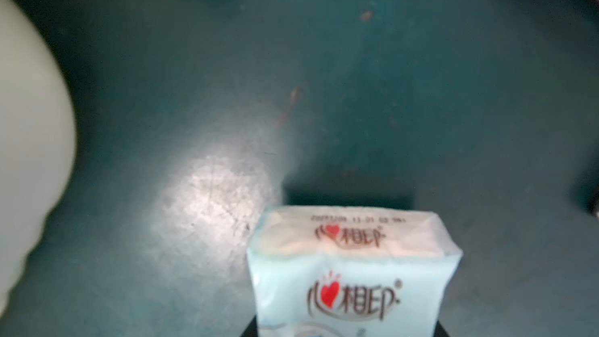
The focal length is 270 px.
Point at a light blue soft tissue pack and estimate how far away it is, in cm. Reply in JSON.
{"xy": [351, 270], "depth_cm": 6.1}
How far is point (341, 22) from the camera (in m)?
0.080
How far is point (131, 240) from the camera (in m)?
0.097
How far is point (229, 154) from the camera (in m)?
0.089
